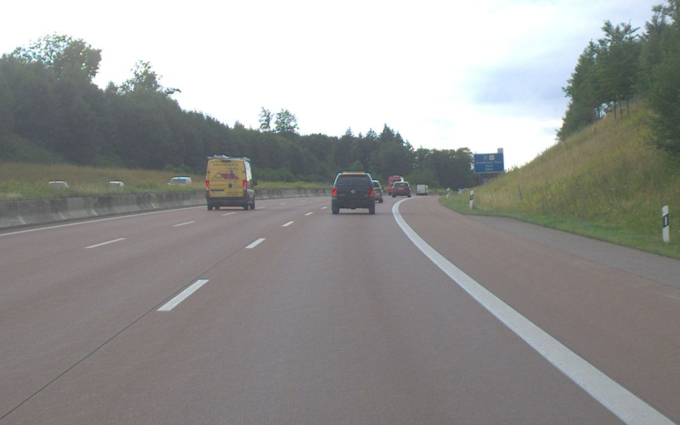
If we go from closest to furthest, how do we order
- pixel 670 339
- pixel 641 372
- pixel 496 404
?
pixel 496 404
pixel 641 372
pixel 670 339

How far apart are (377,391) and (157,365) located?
2.30 metres

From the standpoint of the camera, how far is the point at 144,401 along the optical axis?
11.7 metres

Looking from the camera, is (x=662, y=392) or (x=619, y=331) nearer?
(x=662, y=392)

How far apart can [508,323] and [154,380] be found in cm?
603

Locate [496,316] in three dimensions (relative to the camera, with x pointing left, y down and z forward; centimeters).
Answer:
(-173, 114, 1896)

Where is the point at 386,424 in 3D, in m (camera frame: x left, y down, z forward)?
(-0.29, 1.31, 10.66)

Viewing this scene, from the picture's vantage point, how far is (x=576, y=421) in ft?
35.4

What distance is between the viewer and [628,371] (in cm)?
1360

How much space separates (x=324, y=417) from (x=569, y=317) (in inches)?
324

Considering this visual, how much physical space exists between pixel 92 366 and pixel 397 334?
3957 mm

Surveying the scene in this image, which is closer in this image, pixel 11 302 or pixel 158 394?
pixel 158 394

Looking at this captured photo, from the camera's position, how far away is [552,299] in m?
21.3

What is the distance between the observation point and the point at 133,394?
12026 mm

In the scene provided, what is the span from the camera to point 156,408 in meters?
11.3

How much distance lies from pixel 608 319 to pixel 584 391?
6377mm

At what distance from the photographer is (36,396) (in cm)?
1186

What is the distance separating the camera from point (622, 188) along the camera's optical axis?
214 feet

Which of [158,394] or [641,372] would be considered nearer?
[158,394]

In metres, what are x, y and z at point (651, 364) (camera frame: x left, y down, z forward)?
(-2.55, 1.24, 14.07)

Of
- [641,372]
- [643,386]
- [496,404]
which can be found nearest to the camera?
[496,404]

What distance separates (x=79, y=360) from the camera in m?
14.2

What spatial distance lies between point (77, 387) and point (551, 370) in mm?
3806
